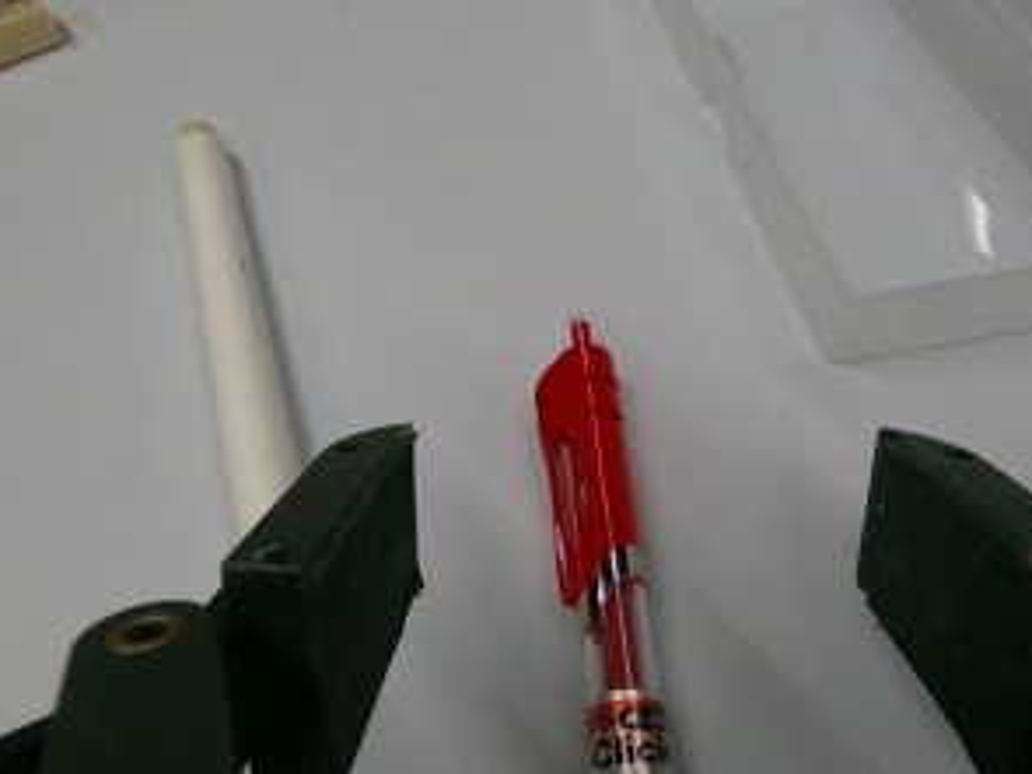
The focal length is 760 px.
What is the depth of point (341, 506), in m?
0.077
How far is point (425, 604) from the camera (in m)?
0.131
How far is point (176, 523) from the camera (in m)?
0.144
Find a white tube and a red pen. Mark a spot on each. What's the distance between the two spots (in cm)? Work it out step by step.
White tube: at (260, 450), depth ≈ 14.4 cm
Red pen: at (599, 558), depth ≈ 12.3 cm
Gap across the image ≈ 6.5 cm
Depth gap = 14.4 - 12.3 = 2.1 cm
Distance = √(gap across the image² + depth gap²) = √(6.5² + 2.1²) = 6.8 cm
